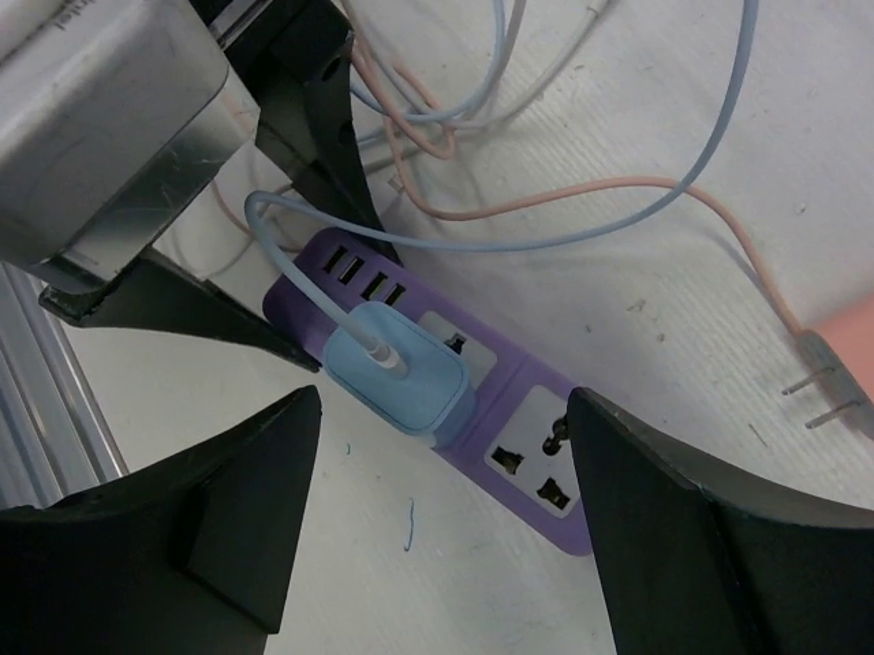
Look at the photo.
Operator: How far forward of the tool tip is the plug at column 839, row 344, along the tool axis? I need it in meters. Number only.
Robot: 0.032
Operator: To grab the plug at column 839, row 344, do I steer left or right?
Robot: right
